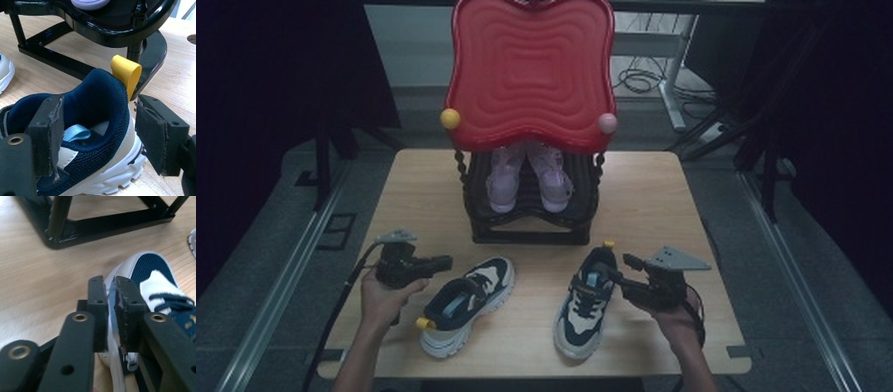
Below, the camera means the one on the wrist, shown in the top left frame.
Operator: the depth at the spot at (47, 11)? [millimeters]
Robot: 253 millimeters.
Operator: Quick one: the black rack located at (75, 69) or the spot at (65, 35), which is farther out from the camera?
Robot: The spot at (65, 35).
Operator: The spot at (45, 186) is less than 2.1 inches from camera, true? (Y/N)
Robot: N.
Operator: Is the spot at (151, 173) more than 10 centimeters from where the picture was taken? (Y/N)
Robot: Y.
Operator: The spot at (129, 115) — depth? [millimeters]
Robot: 142 millimeters.
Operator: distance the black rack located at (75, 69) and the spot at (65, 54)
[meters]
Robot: 0.07 meters.
